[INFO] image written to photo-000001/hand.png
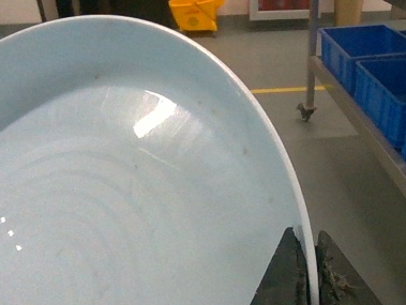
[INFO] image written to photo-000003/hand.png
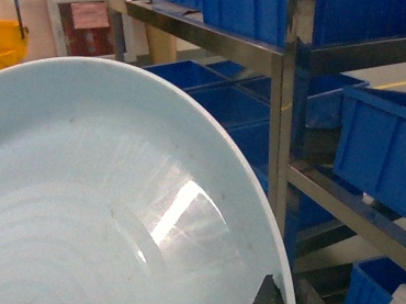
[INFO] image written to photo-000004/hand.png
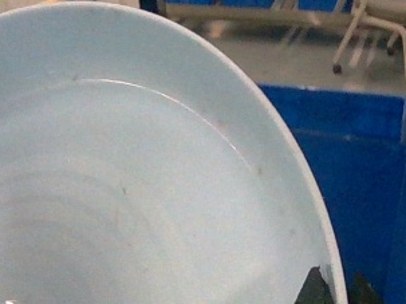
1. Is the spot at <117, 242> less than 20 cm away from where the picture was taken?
yep
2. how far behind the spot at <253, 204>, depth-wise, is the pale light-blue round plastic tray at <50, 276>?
approx. 2.4 cm
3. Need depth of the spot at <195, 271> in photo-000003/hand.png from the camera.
approx. 11.5 cm
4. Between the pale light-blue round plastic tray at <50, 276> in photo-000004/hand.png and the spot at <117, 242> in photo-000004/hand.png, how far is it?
approx. 2.0 cm
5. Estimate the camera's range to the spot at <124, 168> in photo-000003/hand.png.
approx. 13.6 cm
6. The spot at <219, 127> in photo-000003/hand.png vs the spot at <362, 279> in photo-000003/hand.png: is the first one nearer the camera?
yep
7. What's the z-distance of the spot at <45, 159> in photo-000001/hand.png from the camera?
approx. 15.6 cm
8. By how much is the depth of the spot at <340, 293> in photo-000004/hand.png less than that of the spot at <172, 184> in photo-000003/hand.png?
4.1 cm
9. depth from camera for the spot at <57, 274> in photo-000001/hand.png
approx. 13.6 cm
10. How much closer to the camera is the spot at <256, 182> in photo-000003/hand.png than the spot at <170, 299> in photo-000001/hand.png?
2.2 cm
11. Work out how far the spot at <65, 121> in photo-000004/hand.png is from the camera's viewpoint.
approx. 14.7 cm
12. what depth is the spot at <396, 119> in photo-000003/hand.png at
approx. 72.5 cm
